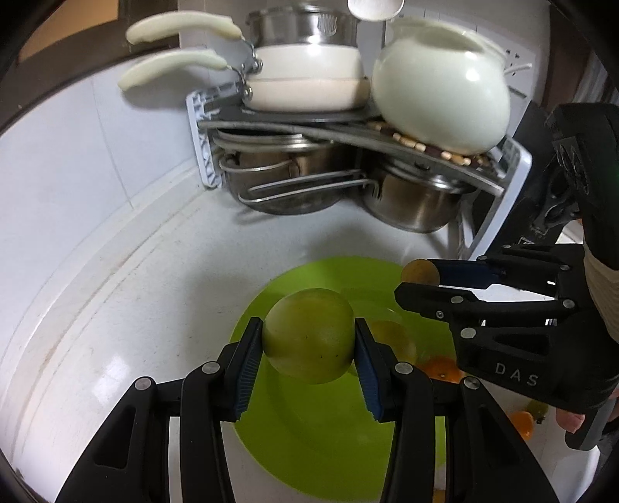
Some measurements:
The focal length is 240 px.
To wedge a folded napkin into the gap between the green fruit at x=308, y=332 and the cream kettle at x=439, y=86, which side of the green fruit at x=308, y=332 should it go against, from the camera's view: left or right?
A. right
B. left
A. right

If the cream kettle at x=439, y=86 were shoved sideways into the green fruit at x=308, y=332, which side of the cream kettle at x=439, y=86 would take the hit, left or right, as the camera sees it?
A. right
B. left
B. left

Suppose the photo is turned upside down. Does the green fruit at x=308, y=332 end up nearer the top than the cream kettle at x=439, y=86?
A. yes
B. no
A. yes

